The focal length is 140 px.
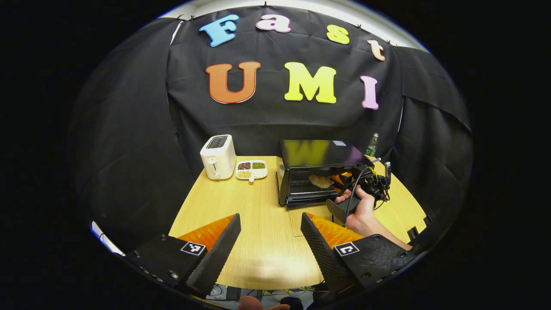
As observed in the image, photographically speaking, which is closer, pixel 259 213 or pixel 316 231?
pixel 316 231

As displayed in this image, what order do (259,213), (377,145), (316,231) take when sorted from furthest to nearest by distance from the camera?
(377,145)
(259,213)
(316,231)

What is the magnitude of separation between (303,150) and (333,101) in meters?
0.545

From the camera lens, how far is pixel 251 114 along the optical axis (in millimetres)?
769

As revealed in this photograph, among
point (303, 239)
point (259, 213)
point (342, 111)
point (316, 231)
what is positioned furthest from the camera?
point (342, 111)

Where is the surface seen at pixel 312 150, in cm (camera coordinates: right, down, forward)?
(13.9, -3.2, 49.2)

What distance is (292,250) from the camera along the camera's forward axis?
1.044 feet

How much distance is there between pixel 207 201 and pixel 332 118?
0.878 metres

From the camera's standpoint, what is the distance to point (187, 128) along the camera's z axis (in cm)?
73.1

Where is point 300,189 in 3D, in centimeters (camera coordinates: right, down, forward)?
(9.8, 13.3, 50.6)

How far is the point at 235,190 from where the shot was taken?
0.550 metres

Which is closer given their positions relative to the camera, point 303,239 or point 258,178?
point 303,239

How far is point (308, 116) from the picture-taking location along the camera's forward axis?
2.617 feet

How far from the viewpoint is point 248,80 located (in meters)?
0.660

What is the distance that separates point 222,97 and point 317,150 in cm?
62.5

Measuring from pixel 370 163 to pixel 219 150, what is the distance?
23.57 inches

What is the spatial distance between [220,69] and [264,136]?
558mm

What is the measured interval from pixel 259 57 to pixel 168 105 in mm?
631

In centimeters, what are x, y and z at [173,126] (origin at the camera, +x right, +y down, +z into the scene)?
(-62.5, -22.2, 66.0)

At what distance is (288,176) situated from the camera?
40.6 centimetres

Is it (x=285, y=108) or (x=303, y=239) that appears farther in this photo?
(x=285, y=108)

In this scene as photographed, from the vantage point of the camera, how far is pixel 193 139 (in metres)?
0.771

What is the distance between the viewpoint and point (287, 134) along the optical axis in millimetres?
845
